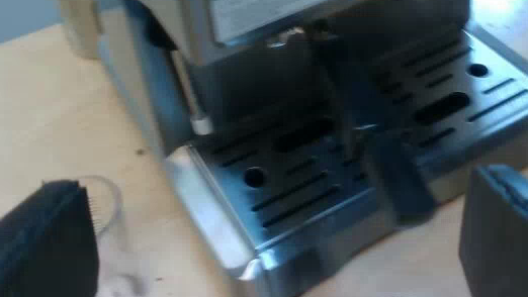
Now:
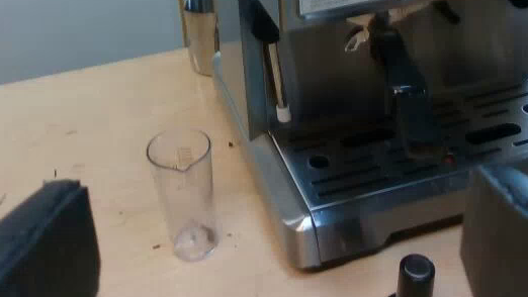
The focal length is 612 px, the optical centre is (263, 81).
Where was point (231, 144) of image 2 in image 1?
[140, 152]
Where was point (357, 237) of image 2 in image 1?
[316, 269]
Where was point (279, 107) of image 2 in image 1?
[197, 118]
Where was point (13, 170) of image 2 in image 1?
out of view
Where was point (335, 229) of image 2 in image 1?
[290, 267]
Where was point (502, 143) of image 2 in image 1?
[455, 121]
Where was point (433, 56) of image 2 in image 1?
[366, 24]
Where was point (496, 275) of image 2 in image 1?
on the gripper
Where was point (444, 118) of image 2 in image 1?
[386, 95]
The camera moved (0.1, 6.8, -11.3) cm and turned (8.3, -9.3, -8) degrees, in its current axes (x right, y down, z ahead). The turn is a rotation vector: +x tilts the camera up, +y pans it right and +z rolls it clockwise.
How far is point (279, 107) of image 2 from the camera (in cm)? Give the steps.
In image 1: (197, 118)
Lens distortion: small
With the camera's turn undone = (197, 118) rotated by (-8.3, 9.3, 8) degrees = (285, 205)
Shift in y = 205 - 107 = 98 px
Pixels from centre = 205 - 81 = 124 px
Depth = (focal length · move down - pixels from centre · move ahead) / shift = (612 · 6.8 - 124 · (-11.3)) / 98 = (4161.6 - (-1401.2)) / 98 = 5562.8 / 98 = 56.8 cm
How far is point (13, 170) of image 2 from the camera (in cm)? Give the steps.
In image 1: out of view, so can't triangulate
Depth by eye ≈ 65.4 cm
